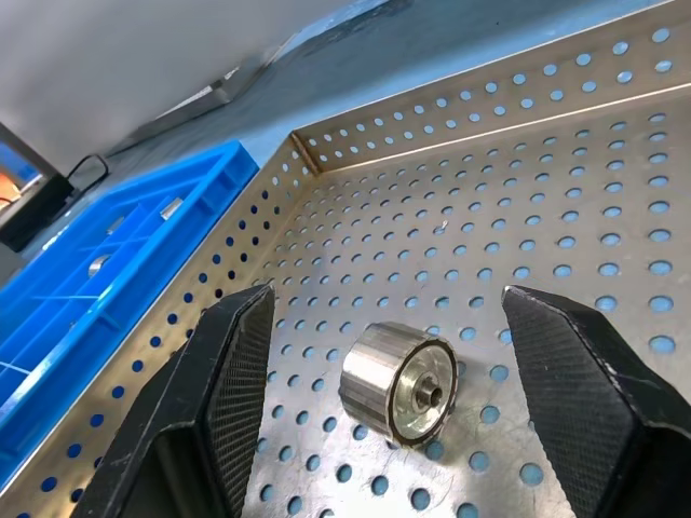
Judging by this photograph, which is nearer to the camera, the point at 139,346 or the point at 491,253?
the point at 491,253

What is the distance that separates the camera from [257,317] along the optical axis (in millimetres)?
88

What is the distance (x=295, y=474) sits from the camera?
0.515 feet

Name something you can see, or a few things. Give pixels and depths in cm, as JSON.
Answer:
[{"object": "shiny silver cylindrical roller", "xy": [397, 382], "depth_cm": 13.2}]

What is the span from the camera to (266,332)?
9.6 centimetres

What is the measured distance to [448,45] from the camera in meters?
0.375

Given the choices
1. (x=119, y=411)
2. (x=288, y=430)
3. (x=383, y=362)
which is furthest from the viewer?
(x=119, y=411)

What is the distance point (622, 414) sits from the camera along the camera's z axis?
0.200 ft

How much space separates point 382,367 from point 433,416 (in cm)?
2.6

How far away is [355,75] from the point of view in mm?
461

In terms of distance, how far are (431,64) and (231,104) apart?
1.474 ft

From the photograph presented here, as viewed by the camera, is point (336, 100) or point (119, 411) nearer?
point (119, 411)

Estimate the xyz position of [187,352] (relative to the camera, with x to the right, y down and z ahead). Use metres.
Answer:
(-0.025, 0.015, 0.071)

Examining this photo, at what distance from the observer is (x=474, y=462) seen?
0.128 meters

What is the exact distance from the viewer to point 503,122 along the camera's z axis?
0.786 ft

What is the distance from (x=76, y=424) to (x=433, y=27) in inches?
17.68

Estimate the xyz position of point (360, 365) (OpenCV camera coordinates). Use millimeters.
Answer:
(6, 33, 141)

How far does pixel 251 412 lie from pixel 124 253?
11.85 inches
